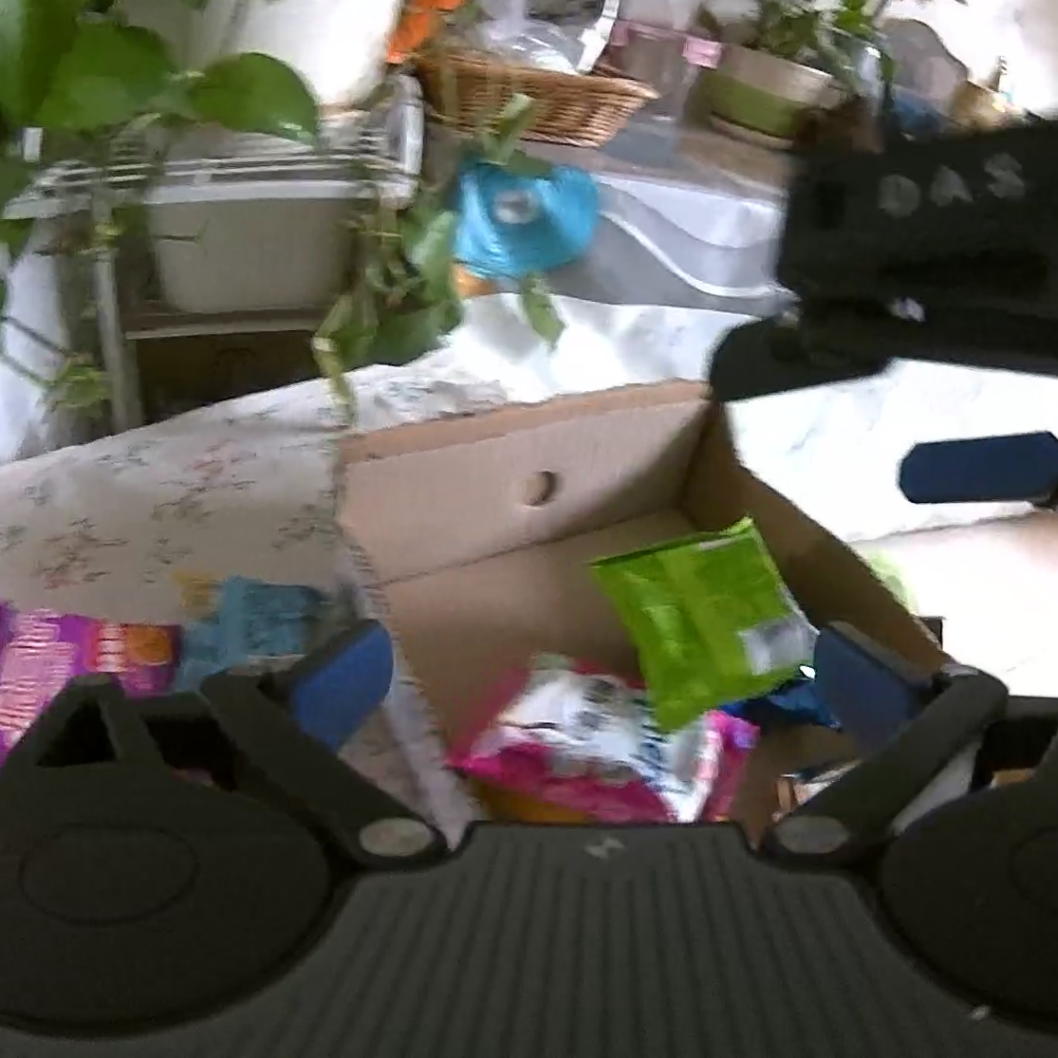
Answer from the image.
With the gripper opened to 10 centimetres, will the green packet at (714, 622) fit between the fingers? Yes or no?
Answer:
Yes.
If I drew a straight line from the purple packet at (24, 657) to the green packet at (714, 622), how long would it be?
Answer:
26.2 centimetres.
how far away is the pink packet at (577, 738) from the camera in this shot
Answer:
20.0 centimetres.
